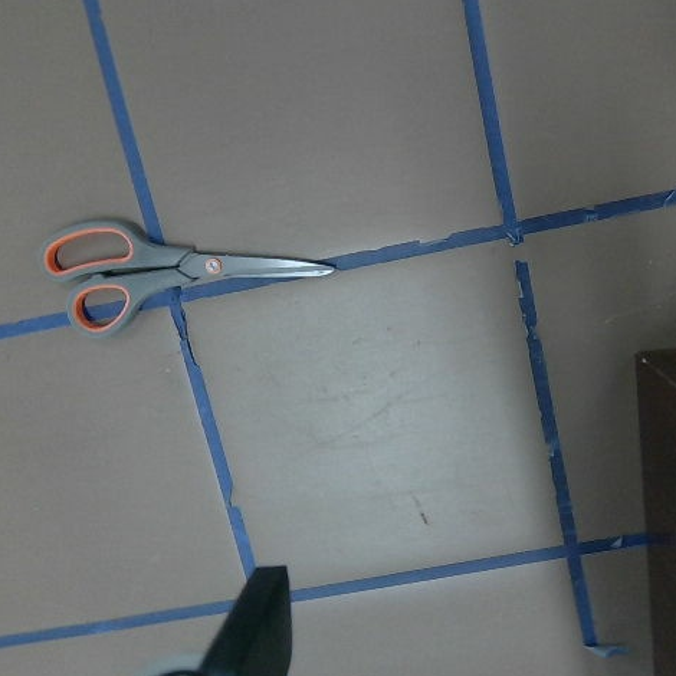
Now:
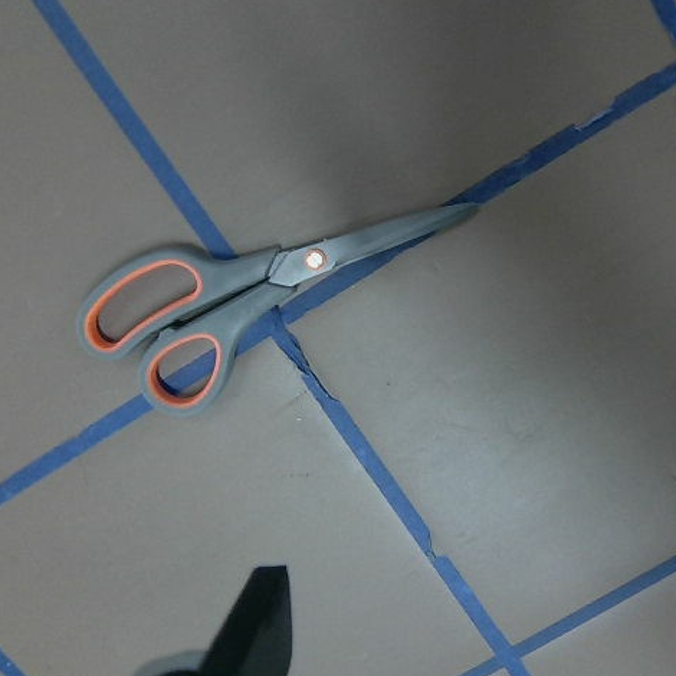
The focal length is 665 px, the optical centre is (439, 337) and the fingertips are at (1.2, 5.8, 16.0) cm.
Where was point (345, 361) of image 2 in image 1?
[213, 342]
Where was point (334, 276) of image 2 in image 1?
[224, 282]
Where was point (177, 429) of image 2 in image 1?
[82, 345]
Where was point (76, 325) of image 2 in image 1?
[40, 249]
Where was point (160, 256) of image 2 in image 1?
[112, 225]
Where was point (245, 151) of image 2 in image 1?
[193, 178]
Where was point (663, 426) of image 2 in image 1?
[423, 473]
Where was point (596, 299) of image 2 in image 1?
[401, 365]
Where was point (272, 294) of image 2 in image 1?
[176, 278]
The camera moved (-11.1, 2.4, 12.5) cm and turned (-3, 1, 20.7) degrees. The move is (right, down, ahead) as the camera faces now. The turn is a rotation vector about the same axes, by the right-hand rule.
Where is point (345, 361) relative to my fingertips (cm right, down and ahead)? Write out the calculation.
Same point in image 1: (213, 342)
Lens distortion: small
Without the rotation = (213, 342) rotated by (3, -1, -20.7) degrees = (211, 390)
Disparity in x = 211 − 345 = -134 px
Pixels from centre = 211 − 439 = -228 px
Depth = (focal length × move right − pixels from centre × move ahead) / disparity = (665 × (-11.1) − (-228) × 12.5) / (-134) = (-7381.5 − (-2850)) / (-134) = -4531.5 / (-134) = 33.8 cm
Right of the camera = (x − centre x) × depth / focal length = (345 − 439) × 33.8 / 665 = -4.8 cm
Down from the camera = (y − centre y) × depth / focal length = (361 − 337) × 33.8 / 665 = 1.2 cm
Offset = (right, down, depth) − fingertips = (-4.8, 1.2, 33.8) − (1.2, 5.8, 16.0) = (-6.0, -4.6, 17.8) cm
Between the fingers? no
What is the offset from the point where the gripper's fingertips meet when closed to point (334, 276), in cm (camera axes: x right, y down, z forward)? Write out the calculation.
Same point in image 1: (224, 282)
Lens distortion: small
Without the rotation = (224, 282) rotated by (3, -1, -20.7) degrees = (199, 330)
Disparity in x = 199 − 334 = -135 px
Pixels from centre = 199 − 439 = -240 px
Depth = (focal length × move right − pixels from centre × move ahead) / disparity = (665 × (-11.1) − (-240) × 12.5) / (-135) = (-7381.5 − (-3000)) / (-135) = -4381.5 / (-135) = 32.5 cm
Right of the camera = (x − centre x) × depth / focal length = (334 − 439) × 32.5 / 665 = -5.1 cm
Down from the camera = (y − centre y) × depth / focal length = (276 − 337) × 32.5 / 665 = -3.0 cm
Offset = (right, down, depth) − fingertips = (-5.1, -3.0, 32.5) − (1.2, 5.8, 16.0) = (-6.3, -8.8, 16.5) cm
Between the fingers? no
